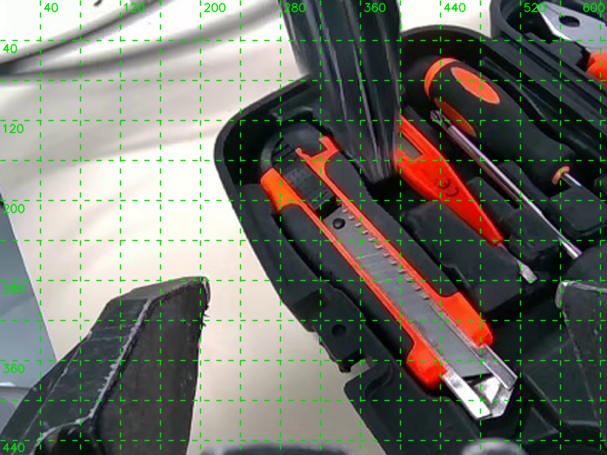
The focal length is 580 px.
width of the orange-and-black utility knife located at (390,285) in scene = 3.1cm
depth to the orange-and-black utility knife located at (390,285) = 20.2cm
